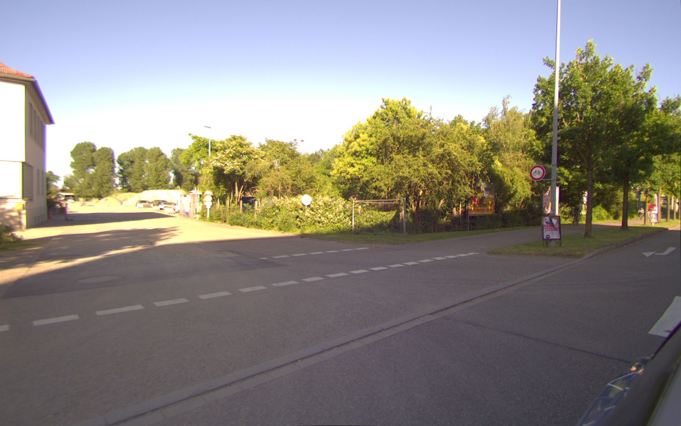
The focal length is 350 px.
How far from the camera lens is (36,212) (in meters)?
24.4

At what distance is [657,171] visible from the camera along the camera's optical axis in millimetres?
28568

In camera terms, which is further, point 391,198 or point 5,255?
point 391,198

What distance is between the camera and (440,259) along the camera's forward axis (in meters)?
10.1

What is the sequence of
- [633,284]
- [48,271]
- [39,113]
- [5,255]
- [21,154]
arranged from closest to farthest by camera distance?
[633,284], [48,271], [5,255], [21,154], [39,113]

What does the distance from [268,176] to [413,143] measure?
10497 millimetres

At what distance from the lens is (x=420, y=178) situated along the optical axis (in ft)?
63.8

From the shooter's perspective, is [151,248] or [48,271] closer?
[48,271]

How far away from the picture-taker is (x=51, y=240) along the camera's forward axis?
14.2 meters

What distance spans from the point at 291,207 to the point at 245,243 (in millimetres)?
8305

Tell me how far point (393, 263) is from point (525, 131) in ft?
129

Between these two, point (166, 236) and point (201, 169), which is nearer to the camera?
point (166, 236)

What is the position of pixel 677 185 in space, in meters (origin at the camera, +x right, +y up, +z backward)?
(37.45, 2.47, -38.56)

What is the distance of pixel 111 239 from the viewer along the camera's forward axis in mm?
14828

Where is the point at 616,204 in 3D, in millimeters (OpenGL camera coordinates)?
(35843, 543, -44987)

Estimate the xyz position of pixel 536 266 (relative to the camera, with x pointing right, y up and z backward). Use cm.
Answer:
(517, -142, -910)

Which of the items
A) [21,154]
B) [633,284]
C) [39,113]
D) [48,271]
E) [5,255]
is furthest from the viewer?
[39,113]

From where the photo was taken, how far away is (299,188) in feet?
103

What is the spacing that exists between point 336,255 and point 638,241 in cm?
1562

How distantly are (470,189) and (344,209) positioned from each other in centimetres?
891

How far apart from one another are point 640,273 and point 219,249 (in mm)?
11707

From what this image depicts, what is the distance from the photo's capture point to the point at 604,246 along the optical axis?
42.7ft

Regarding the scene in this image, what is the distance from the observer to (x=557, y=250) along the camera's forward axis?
40.3 feet
